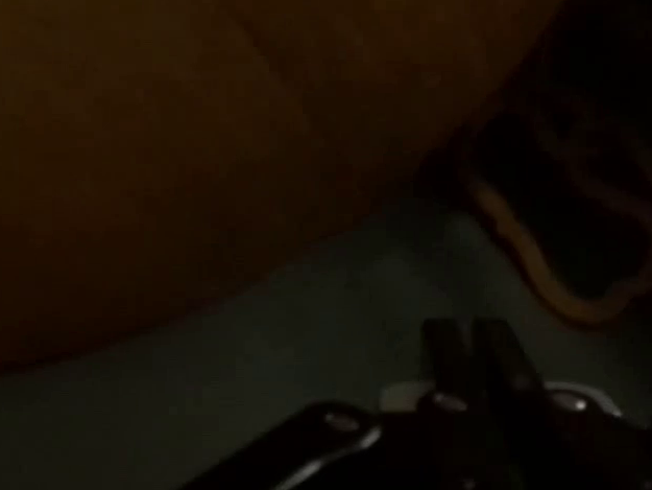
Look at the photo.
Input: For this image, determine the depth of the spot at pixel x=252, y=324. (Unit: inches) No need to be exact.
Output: Depth: 42 inches.
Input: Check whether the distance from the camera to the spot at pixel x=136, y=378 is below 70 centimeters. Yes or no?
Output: no
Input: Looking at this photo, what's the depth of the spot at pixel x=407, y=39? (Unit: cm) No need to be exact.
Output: It's about 81 centimeters away.
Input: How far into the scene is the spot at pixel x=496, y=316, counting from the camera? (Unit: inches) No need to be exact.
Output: It's roughly 50 inches from the lens.
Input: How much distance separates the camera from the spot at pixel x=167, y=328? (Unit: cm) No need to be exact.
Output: About 101 centimeters.
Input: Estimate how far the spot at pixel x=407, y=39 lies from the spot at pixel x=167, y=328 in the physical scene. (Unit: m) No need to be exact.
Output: Around 0.48 meters, point to point.
